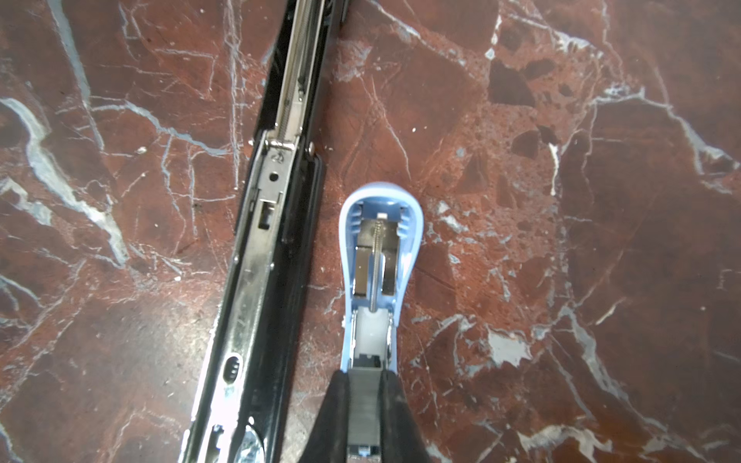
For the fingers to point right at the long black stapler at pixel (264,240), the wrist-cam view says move up.
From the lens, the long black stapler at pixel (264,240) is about 11 cm away.
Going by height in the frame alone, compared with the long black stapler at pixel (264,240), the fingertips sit lower.
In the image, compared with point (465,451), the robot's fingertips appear higher.
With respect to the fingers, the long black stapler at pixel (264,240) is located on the left.
